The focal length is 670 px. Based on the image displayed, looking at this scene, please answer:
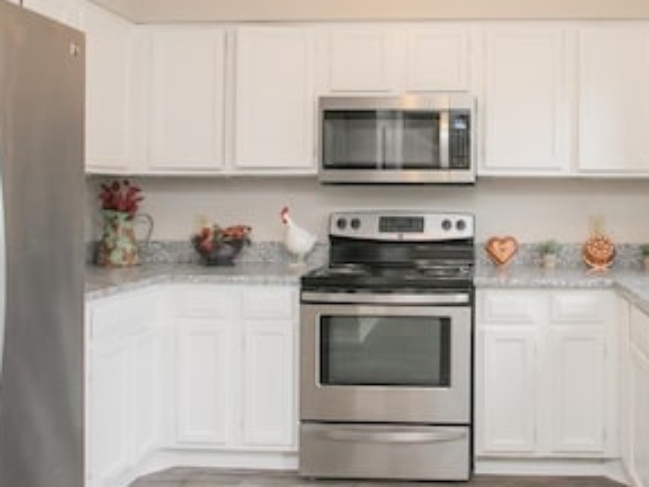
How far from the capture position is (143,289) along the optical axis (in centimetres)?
313

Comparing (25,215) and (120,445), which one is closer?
(25,215)

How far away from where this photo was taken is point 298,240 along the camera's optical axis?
11.6 feet

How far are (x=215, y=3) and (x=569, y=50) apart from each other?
6.11 feet

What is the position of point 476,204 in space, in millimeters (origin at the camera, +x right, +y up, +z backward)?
(823, 211, -3521)

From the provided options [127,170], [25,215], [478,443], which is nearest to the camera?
[25,215]

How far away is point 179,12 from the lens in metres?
3.64

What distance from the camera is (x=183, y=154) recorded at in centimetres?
361

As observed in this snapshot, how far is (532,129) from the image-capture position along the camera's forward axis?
10.4 ft

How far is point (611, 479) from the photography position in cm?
290

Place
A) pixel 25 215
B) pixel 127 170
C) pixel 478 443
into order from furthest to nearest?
pixel 127 170, pixel 478 443, pixel 25 215

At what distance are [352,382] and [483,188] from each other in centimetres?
123

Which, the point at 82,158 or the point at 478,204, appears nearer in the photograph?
the point at 82,158

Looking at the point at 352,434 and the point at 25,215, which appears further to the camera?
the point at 352,434

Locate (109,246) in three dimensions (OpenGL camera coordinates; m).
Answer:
(-1.05, 0.00, -3.72)

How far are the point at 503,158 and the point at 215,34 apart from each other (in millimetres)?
1621

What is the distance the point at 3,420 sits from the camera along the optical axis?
6.34 ft

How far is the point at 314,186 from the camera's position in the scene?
373 cm

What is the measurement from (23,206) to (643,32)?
273 cm

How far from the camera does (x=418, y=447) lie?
299 centimetres

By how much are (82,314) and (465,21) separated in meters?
2.17

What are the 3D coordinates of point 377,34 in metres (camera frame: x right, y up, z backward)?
(0.27, 1.06, -3.33)

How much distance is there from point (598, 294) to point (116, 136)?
2.40 meters
